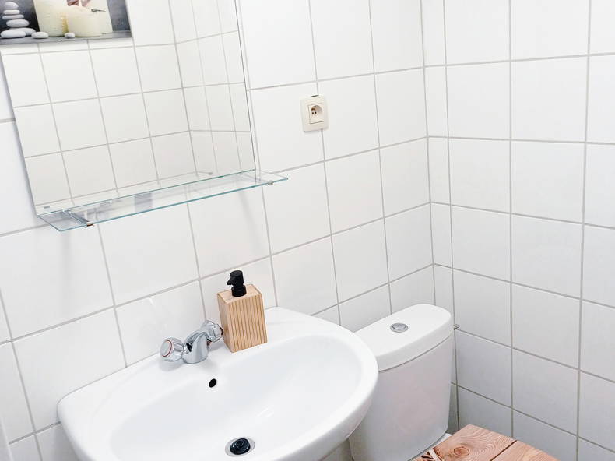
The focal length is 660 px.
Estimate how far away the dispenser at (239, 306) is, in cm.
146.0
